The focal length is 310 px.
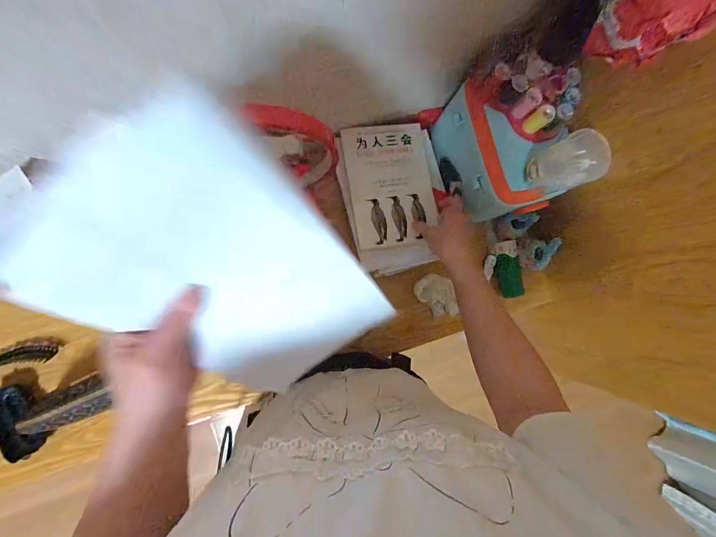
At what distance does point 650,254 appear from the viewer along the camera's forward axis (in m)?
0.424

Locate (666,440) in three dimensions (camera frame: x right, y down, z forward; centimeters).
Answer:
(45.1, 25.1, 45.8)

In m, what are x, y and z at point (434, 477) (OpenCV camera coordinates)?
(0.055, 0.152, 0.228)

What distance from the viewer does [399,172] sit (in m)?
0.548

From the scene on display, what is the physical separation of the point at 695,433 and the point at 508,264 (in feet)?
1.089

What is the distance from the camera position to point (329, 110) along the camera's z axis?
526mm

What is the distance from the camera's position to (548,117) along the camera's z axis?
0.428 metres

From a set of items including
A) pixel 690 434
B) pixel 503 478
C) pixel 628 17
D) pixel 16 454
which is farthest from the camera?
pixel 16 454

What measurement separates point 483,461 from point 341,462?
111mm

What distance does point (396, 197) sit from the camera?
0.541 metres

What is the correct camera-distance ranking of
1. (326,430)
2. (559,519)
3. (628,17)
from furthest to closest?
(628,17)
(326,430)
(559,519)

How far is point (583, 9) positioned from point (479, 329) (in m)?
0.399

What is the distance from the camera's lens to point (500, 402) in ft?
1.302

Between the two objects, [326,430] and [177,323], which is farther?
[326,430]

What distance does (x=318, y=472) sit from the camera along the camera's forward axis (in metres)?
0.239

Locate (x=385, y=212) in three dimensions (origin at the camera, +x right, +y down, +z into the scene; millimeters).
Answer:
(47, -95, 533)

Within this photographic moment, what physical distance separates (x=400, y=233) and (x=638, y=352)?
0.406m

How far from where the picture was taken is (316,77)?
50.1 cm

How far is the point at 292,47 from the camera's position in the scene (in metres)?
0.471

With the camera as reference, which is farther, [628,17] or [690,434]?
[690,434]

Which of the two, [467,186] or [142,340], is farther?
[467,186]

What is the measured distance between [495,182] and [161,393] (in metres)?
0.477

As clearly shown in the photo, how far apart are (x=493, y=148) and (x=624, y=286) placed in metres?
0.290
